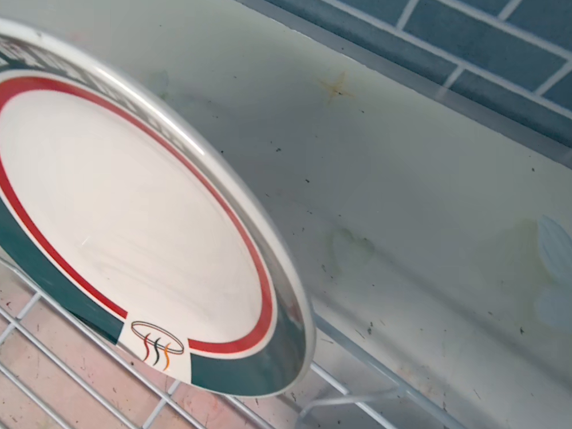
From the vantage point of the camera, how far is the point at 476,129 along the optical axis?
378 mm

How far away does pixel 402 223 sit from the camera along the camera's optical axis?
0.333 m

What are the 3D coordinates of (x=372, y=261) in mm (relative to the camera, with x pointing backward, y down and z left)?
(-316, 36, -64)

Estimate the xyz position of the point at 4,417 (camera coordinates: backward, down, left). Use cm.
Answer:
(-22.1, 13.1, 19.5)

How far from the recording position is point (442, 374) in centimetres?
29.4

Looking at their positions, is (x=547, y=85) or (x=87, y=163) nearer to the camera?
(x=87, y=163)

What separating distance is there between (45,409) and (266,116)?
275 millimetres

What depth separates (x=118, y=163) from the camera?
143 mm

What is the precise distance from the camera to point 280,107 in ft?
1.158

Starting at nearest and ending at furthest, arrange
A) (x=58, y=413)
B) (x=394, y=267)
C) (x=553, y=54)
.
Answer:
1. (x=58, y=413)
2. (x=394, y=267)
3. (x=553, y=54)

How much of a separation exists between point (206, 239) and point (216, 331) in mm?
60

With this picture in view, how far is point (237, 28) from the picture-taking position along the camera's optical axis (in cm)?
37.4

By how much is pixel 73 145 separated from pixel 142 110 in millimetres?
66

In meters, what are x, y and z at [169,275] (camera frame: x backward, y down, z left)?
(-0.179, 0.028, 0.056)

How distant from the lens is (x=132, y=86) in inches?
3.75

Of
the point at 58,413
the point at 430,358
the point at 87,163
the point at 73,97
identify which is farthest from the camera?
the point at 430,358

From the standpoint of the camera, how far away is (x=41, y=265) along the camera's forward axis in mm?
202

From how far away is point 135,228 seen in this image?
0.549 feet

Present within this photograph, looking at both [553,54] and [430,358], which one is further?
[553,54]

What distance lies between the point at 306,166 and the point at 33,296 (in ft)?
0.770

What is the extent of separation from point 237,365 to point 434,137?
262mm

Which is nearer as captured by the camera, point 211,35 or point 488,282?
point 488,282

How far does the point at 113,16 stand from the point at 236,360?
1.044ft
